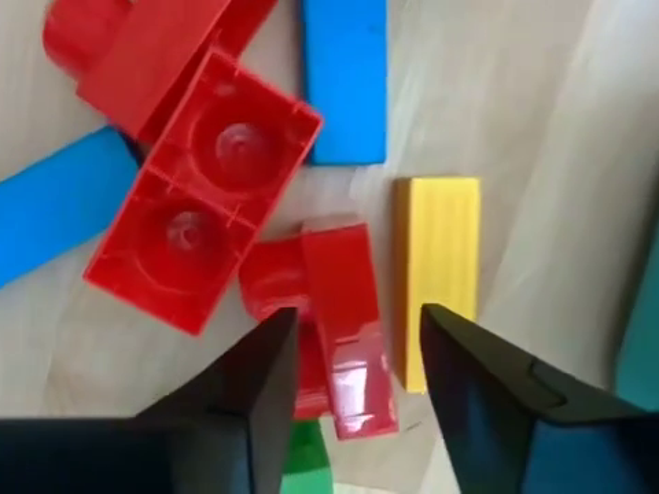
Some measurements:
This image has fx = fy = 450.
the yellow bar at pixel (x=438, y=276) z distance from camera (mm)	152
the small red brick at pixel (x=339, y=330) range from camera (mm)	125
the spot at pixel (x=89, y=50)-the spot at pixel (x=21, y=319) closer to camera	spot at pixel (x=89, y=50)
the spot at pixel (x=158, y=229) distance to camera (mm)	118
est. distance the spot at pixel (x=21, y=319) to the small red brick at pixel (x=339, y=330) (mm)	107
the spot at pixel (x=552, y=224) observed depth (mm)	171
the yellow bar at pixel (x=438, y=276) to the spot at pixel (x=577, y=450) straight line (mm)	101
